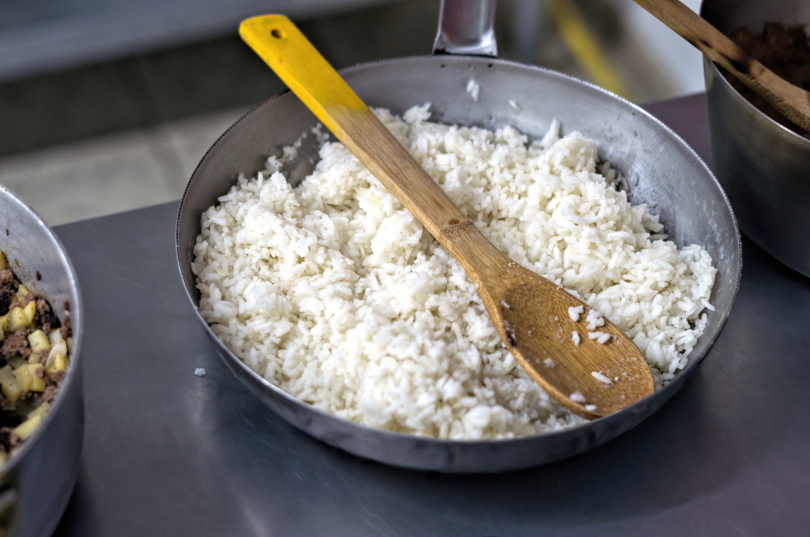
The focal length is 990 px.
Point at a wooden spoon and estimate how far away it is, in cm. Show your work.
Position in the image: (482, 261)
Endpoints: (252, 21), (624, 404)
Size in pixels = √((624 - 252)² + (404 - 21)²) = 534 px
Real size ≈ 29.0 cm
Distance = focal length · real size / size in pixels = 990 · 29.0 / 534 = 53.8 cm
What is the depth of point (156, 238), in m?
0.62
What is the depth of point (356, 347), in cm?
50.4
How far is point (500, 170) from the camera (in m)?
0.61
